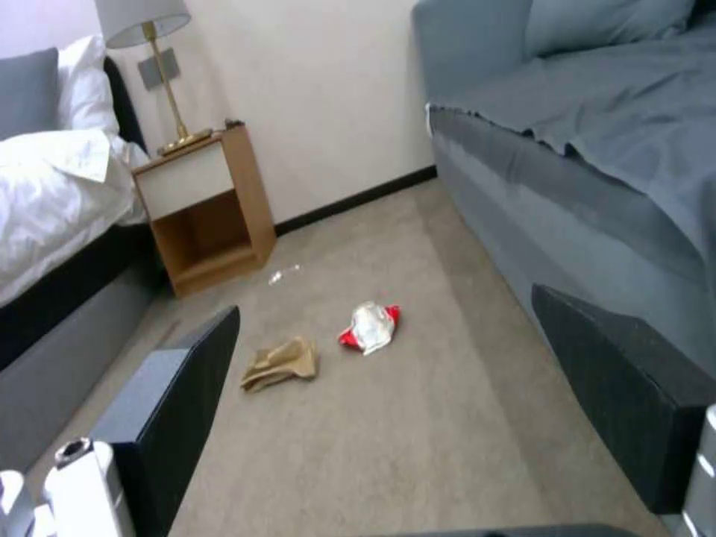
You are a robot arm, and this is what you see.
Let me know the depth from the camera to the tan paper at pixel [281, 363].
About 84.5 cm.
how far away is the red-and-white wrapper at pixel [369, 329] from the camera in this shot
The red-and-white wrapper at pixel [369, 329] sits about 85.4 cm away.
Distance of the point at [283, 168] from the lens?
Estimated at 175.8 cm.
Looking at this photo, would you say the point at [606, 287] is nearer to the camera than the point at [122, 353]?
yes
